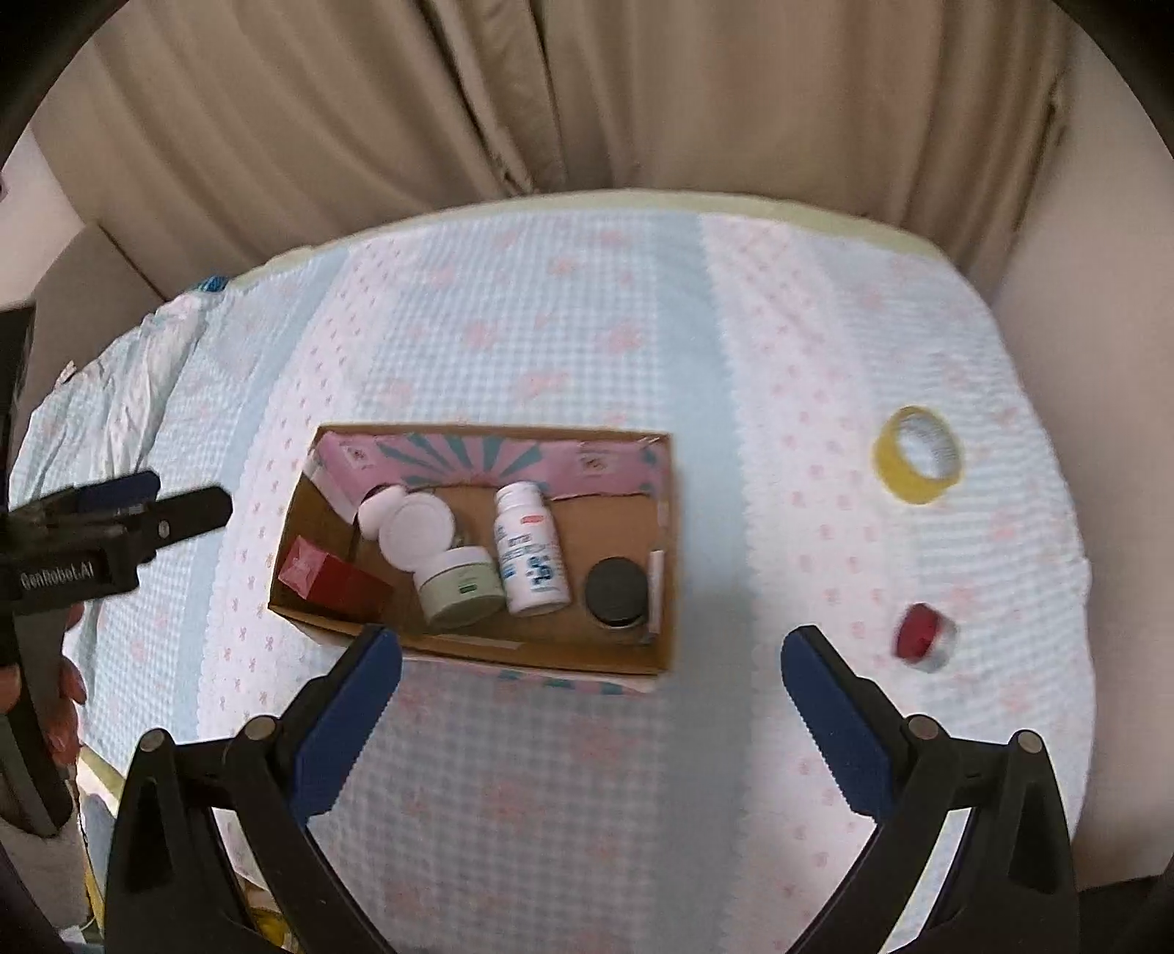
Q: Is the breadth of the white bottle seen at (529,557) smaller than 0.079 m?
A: Yep
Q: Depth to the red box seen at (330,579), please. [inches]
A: Approximately 10.9 in
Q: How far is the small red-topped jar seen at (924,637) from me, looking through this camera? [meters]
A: Approximately 0.261 m
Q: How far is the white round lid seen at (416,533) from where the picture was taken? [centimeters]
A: Approximately 31.9 cm
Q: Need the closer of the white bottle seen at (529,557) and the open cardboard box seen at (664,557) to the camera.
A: The open cardboard box
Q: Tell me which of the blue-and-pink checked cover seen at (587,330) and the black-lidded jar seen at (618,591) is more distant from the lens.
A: The blue-and-pink checked cover
